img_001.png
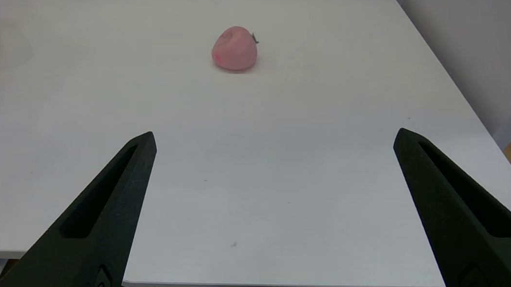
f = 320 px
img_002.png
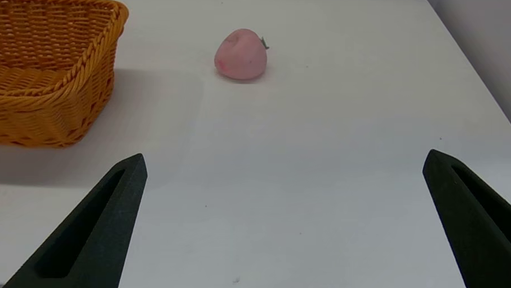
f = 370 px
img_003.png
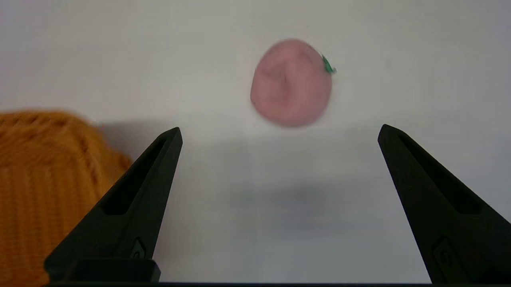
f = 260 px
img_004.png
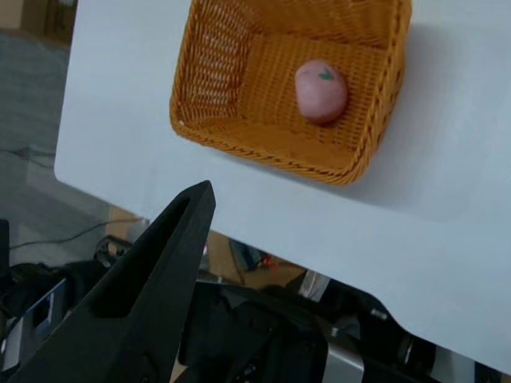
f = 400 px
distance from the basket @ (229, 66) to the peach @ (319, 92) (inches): 5.3
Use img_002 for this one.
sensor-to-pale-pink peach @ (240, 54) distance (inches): 15.6
